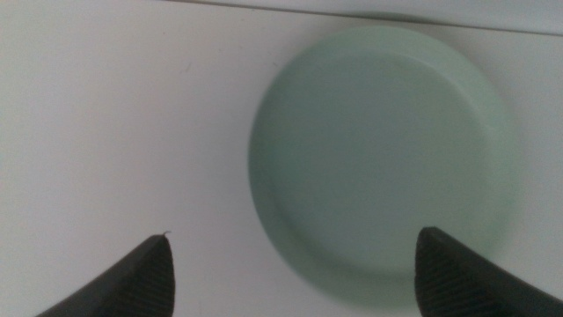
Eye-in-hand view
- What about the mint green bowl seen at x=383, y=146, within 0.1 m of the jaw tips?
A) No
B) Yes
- A
